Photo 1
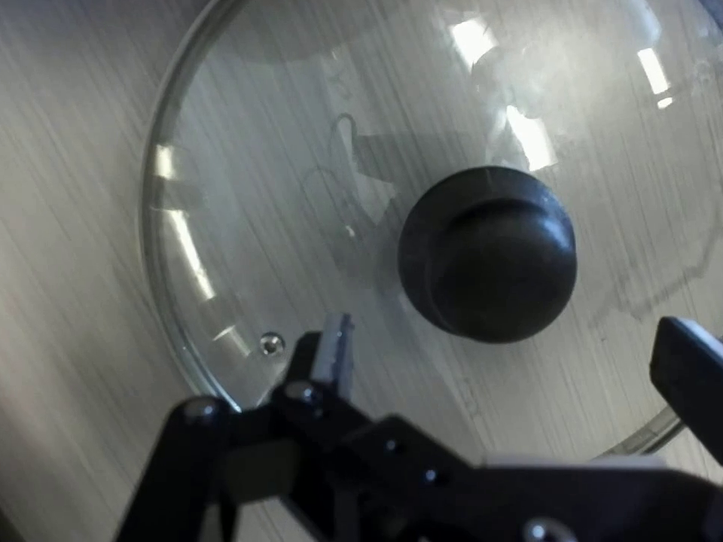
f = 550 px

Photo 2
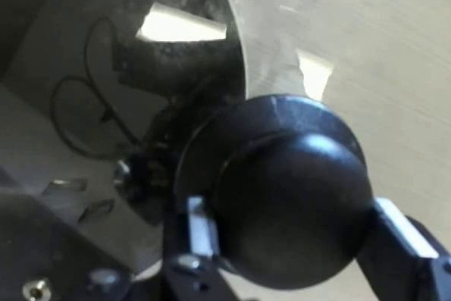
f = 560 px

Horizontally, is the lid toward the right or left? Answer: left
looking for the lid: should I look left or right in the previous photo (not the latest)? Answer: right
